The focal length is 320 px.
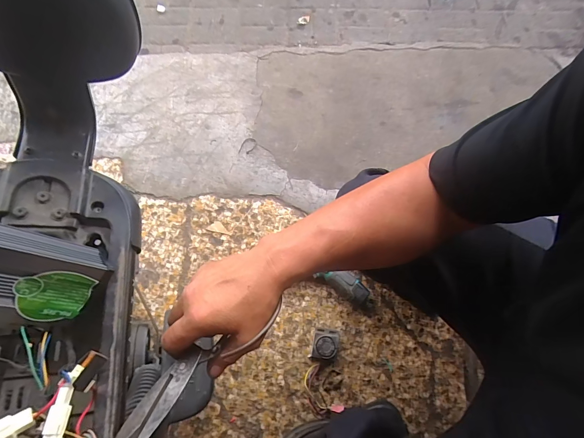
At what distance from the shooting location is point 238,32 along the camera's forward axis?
1.221 metres

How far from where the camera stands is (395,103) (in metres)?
1.048

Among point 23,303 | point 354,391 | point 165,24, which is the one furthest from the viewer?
point 165,24

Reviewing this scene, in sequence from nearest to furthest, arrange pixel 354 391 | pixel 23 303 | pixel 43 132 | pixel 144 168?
pixel 23 303 < pixel 43 132 < pixel 354 391 < pixel 144 168

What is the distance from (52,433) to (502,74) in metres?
1.411

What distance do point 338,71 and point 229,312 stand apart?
103.2cm

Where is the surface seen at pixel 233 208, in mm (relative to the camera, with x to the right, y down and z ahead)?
(-155, -29, 847)

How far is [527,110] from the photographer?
0.255 meters

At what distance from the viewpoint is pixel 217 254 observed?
0.804 meters

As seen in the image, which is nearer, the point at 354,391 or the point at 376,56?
the point at 354,391

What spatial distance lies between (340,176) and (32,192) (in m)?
0.707

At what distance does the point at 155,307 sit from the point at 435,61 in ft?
3.931

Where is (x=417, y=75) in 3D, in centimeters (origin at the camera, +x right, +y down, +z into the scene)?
(43.6, -49.8, 111.2)

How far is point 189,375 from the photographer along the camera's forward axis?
0.946 ft

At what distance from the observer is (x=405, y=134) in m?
0.967

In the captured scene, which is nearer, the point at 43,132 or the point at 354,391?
the point at 43,132

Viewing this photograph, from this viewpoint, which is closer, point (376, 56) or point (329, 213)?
point (329, 213)

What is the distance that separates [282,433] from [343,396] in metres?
0.150

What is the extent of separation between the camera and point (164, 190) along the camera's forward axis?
862 mm

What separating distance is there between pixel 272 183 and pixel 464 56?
2.870 feet

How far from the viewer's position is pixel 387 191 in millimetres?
331

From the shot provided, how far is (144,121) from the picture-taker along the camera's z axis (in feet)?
3.181

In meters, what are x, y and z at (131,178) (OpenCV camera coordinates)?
(-0.437, -0.109, 0.873)
